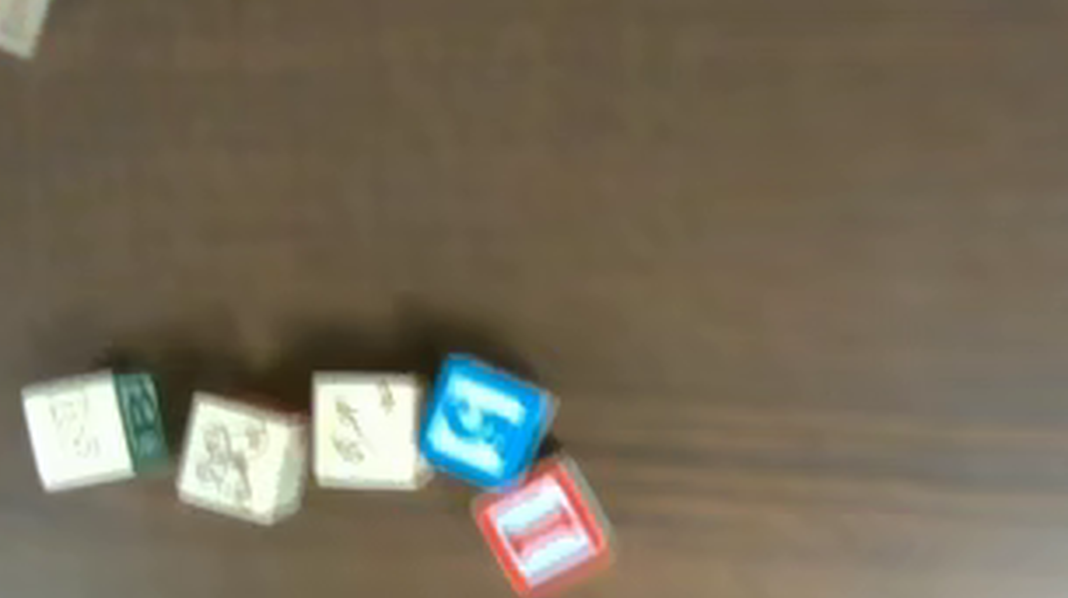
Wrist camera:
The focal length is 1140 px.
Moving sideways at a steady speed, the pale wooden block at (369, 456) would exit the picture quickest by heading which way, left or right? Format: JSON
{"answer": "left"}
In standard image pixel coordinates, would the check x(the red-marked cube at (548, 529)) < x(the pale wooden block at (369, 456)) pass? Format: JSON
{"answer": "no"}
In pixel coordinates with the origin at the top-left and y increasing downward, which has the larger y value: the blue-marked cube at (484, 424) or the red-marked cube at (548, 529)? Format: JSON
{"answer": "the red-marked cube"}
